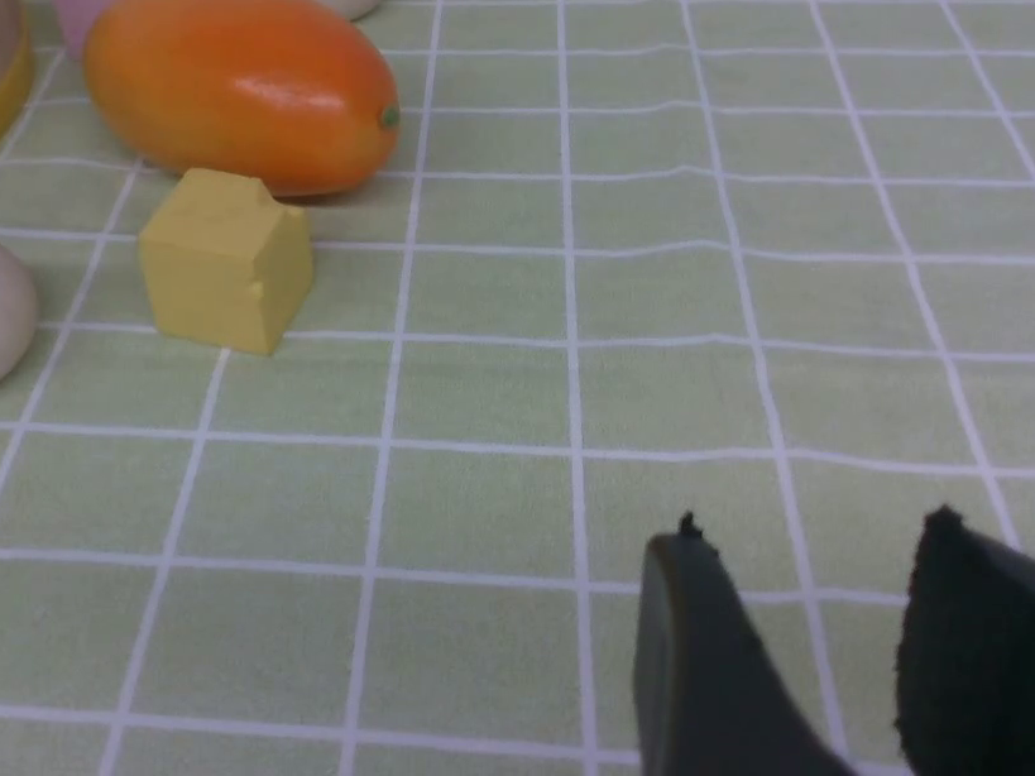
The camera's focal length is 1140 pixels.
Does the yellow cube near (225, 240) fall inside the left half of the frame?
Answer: Yes
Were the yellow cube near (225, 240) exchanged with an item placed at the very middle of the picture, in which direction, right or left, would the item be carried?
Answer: Left
